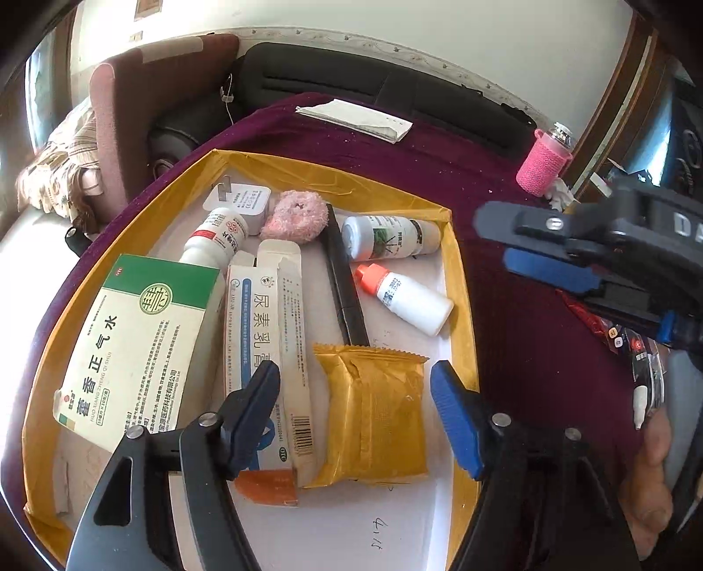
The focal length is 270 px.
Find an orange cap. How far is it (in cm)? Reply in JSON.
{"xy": [369, 276], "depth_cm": 17.8}
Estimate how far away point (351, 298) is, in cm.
17.1
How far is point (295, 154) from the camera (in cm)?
29.3
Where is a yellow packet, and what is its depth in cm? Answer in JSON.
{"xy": [374, 425], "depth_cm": 11.0}
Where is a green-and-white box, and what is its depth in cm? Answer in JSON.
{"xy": [143, 359], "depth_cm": 8.4}
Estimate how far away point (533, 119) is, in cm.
113.8
